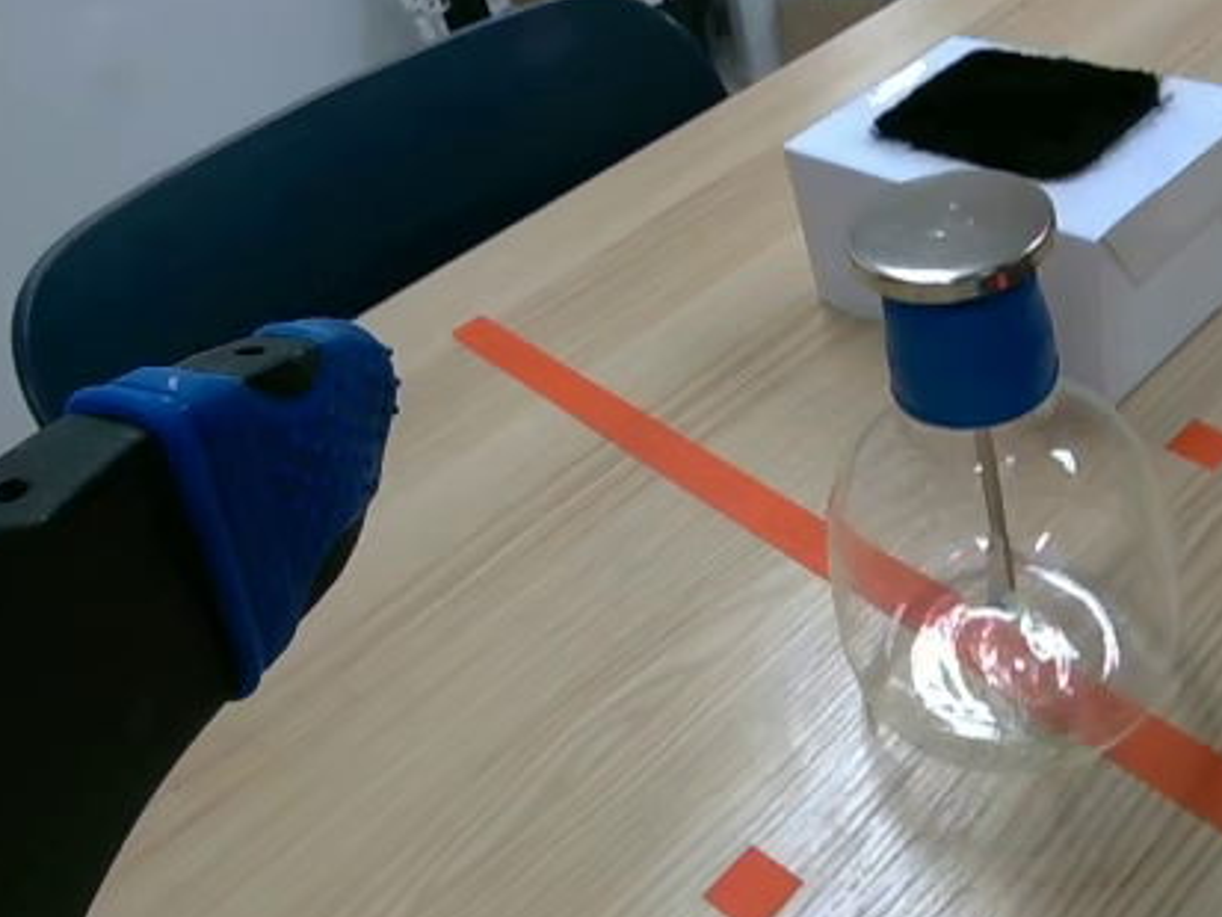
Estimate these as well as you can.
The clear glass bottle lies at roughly 11.1 in from the camera.
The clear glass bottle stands 6.1 in high.
